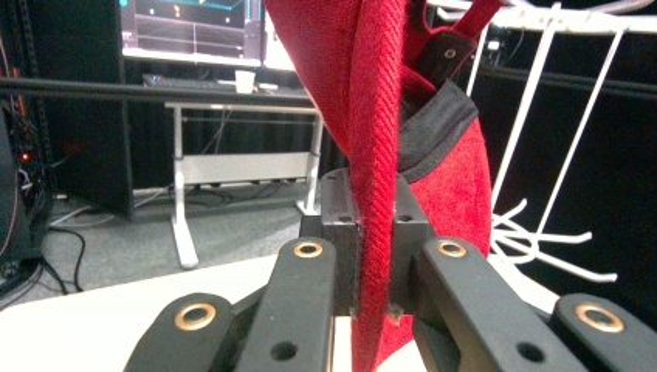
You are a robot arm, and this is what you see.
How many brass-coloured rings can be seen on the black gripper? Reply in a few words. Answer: Four rings
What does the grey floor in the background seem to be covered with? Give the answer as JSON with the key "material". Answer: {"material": "carpet"}
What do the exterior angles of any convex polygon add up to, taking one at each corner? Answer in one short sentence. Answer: They always add up to 360 degrees.
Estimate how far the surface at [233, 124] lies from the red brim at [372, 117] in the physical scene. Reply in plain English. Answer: Measured point to point, the red brim at [372, 117] and the surface at [233, 124] are 2.02 meters apart.
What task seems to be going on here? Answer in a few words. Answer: Handling a red cap near a white rack
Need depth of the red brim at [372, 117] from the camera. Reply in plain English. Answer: The range from the camera to the red brim at [372, 117] is 0.08 meters.
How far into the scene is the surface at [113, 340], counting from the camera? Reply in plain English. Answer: The distance between the lens and the surface at [113, 340] is 0.40 meters.
